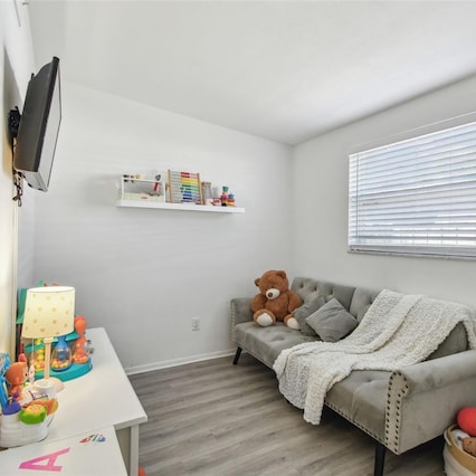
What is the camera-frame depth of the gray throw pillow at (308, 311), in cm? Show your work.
Edges: (319, 293), (306, 335)
Real size across the line of sight ≈ 39.3 cm
Apparent size = √((319 - 306)² + (335 - 293)²) = 44 px
Focal length ≈ 330 px
Depth = focal length · real size / apparent size = 330 · 39.3 / 44 = 294.7 cm
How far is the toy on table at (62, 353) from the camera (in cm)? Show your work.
Edges: (63, 336), (61, 371)
Real size across the line of sight ≈ 17.3 cm
Apparent size = √((63 - 61)² + (371 - 336)²) = 35 px
Depth = focal length · real size / apparent size = 330 · 17.3 / 35 = 163.1 cm
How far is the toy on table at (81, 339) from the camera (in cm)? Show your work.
Edges: (80, 315), (80, 363)
Real size across the line of sight ≈ 25.2 cm
Apparent size = 363 - 315 = 48 px
Depth = focal length · real size / apparent size = 330 · 25.2 / 48 = 173.2 cm
